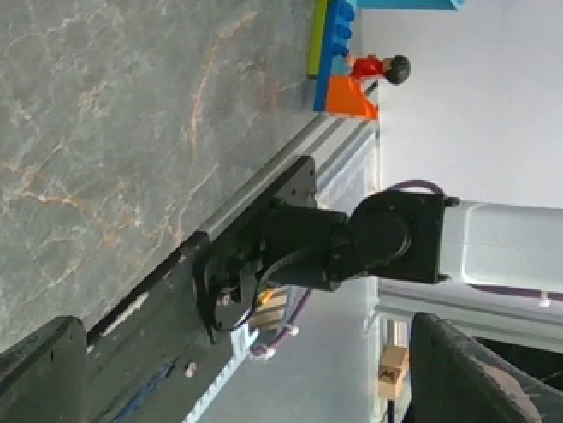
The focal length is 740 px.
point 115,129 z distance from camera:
16 in
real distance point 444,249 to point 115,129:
9 in
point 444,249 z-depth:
20 in
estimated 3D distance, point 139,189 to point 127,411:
5 in
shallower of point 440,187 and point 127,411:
Point 127,411
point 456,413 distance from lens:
4 in
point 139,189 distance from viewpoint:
17 in
